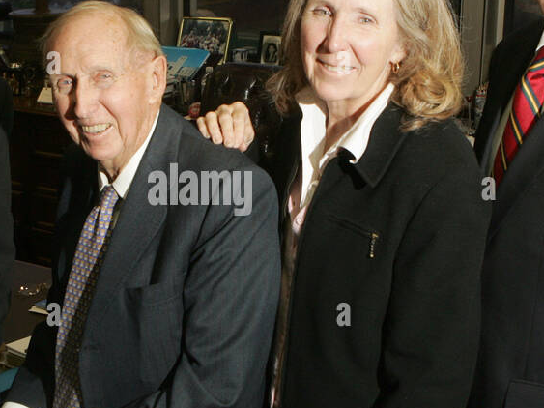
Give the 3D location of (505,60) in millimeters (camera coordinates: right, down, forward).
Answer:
(463, -284, 2126)

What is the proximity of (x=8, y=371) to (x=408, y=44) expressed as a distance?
120cm

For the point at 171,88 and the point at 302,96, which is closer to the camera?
the point at 302,96

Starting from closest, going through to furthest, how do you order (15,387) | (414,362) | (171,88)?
(414,362), (15,387), (171,88)

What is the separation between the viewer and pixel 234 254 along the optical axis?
169cm

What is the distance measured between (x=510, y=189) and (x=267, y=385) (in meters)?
0.54

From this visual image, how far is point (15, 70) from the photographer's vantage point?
478 cm

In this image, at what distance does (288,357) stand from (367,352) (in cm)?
15

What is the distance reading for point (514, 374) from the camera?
1.76 m

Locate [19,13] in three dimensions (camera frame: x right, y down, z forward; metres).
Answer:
(-1.22, -0.92, 5.02)

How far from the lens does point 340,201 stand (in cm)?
167

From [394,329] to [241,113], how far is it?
0.59 metres

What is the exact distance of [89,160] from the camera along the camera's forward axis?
1.97 metres

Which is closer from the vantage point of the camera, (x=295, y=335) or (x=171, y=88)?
(x=295, y=335)

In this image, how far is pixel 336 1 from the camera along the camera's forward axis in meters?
1.69

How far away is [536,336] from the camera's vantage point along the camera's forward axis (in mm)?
1737

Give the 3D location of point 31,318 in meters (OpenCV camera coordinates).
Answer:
(-0.60, 0.29, 2.59)

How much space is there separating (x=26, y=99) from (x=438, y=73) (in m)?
3.26

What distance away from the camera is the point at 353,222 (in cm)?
164

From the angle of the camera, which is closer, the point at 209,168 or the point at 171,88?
the point at 209,168

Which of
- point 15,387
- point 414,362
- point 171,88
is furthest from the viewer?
point 171,88

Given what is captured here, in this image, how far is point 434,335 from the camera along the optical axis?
1589mm

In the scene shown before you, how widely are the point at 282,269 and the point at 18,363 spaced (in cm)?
84
